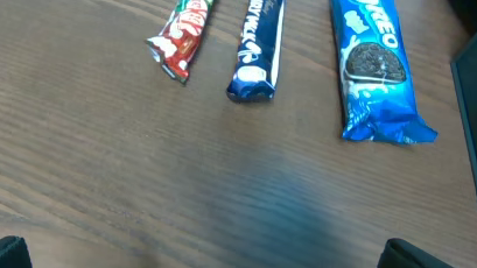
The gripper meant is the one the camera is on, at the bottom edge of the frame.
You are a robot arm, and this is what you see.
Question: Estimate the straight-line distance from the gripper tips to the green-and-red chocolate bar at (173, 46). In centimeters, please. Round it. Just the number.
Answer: 19

